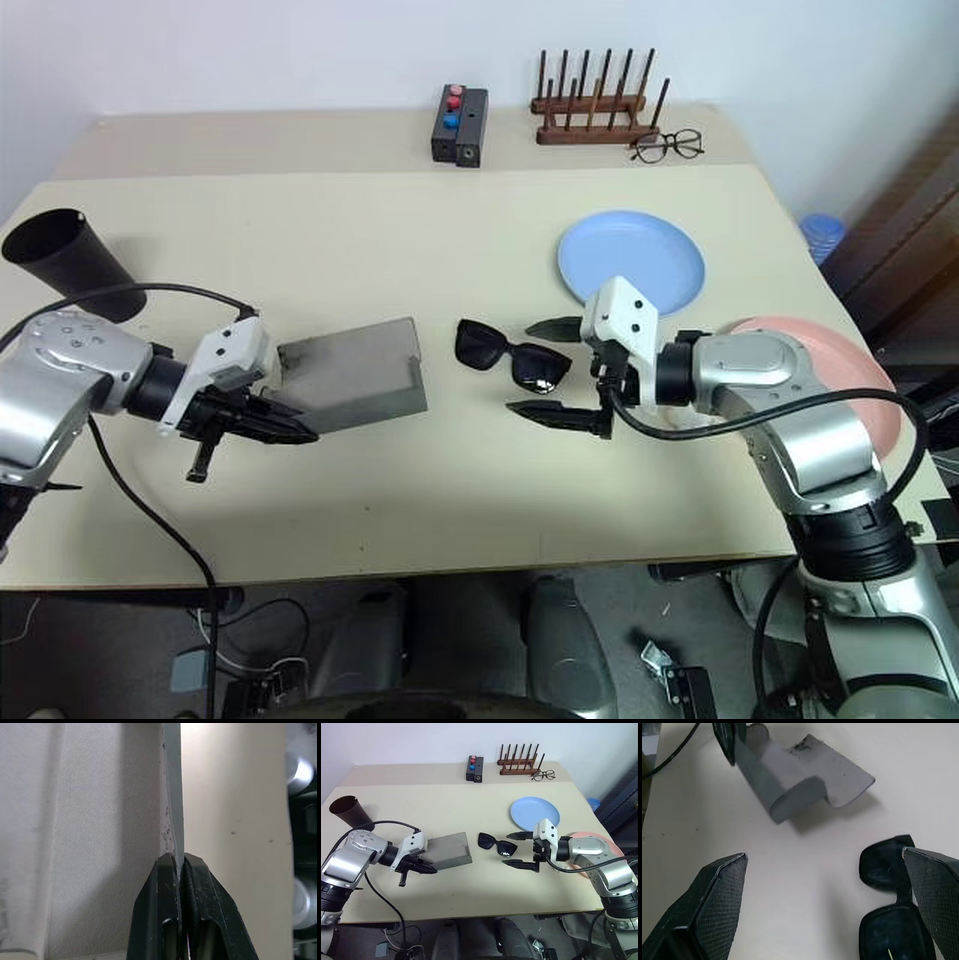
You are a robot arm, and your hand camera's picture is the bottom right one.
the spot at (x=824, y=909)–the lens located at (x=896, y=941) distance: 6.1 cm
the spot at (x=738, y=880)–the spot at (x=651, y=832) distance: 22.1 cm
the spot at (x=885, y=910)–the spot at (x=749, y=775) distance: 18.1 cm
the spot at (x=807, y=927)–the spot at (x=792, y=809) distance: 10.7 cm
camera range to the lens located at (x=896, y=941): 16.1 cm
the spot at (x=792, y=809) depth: 21.1 cm
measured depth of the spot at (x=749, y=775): 22.9 cm
